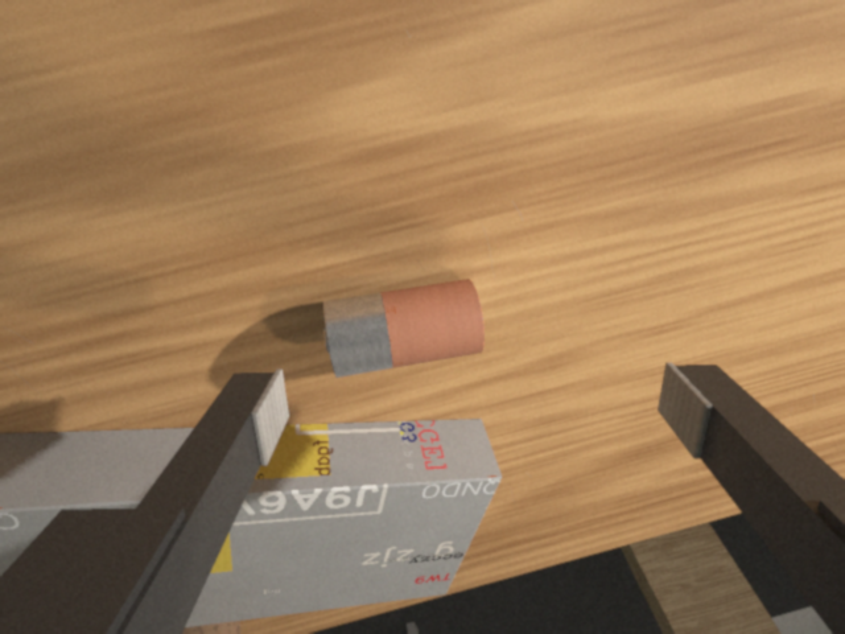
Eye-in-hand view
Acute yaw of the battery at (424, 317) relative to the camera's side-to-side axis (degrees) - 3 deg
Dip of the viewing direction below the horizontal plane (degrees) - 49 deg
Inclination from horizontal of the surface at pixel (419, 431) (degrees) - 90 deg
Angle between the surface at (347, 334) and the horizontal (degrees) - 44 deg
